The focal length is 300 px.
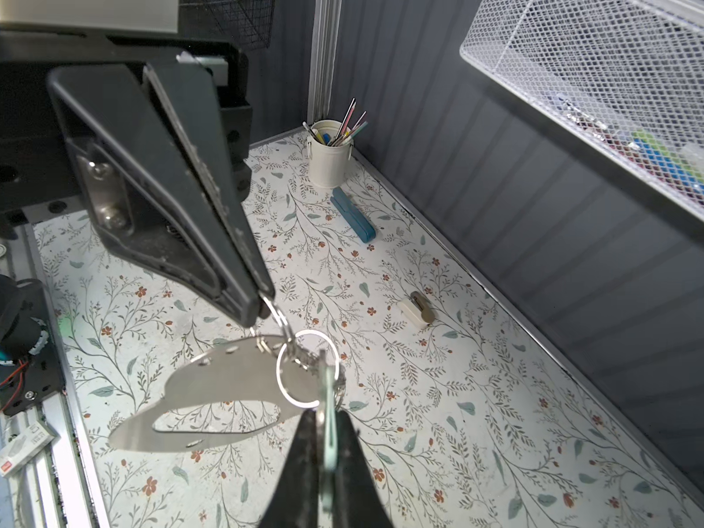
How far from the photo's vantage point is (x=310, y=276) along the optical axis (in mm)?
595

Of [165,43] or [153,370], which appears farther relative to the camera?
[153,370]

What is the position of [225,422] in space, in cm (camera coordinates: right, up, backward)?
(-19.3, -22.4, -43.9)

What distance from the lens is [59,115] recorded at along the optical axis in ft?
0.253

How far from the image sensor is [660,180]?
32.1 centimetres

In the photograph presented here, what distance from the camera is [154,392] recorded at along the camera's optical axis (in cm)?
43.8

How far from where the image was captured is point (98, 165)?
0.286 feet

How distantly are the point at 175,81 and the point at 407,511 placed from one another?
530 mm

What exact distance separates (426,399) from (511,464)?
0.149 meters

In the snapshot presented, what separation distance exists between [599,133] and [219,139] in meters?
0.411

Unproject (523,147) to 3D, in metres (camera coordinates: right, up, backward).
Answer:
(0.288, 0.186, -0.524)

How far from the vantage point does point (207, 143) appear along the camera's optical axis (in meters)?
0.090

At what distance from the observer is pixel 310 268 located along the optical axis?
1.982 ft

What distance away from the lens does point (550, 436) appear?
528mm

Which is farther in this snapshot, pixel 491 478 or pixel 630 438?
pixel 630 438

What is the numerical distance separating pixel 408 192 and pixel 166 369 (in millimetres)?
642

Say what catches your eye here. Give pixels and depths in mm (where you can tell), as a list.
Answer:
- mint-green tag (330, 434): 79 mm
- teal oblong case (352, 214): 663 mm
- keyring (214, 379)
- larger bright ring (308, 368)

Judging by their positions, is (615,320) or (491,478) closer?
(491,478)
